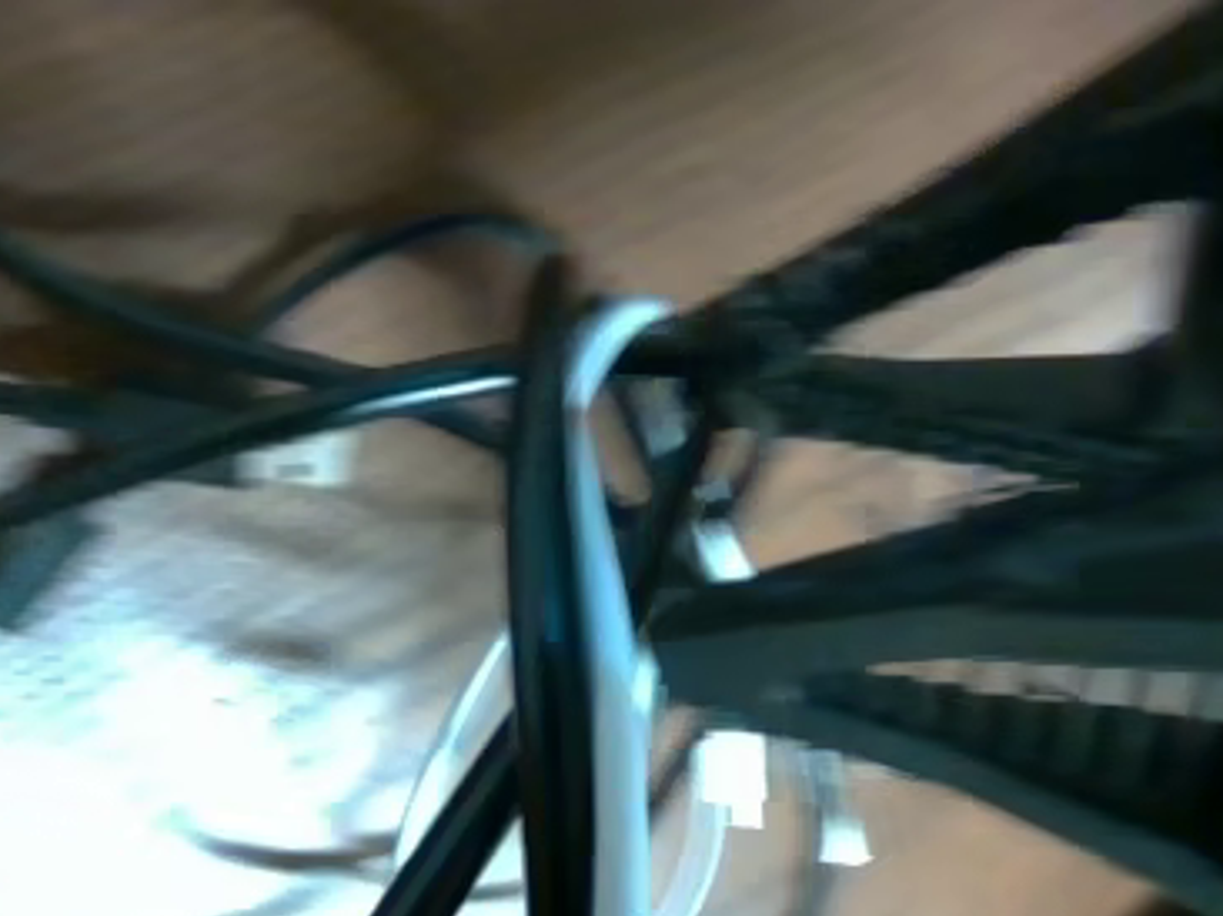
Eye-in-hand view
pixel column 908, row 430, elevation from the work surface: 3 in.
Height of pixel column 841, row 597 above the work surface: 4 in.
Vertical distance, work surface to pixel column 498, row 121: 0 in.
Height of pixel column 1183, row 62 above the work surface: 4 in.
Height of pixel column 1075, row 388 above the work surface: 3 in.
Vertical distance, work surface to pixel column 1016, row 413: 3 in.
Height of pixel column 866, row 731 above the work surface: 4 in.
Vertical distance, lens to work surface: 7 in.
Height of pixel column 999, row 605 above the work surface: 5 in.
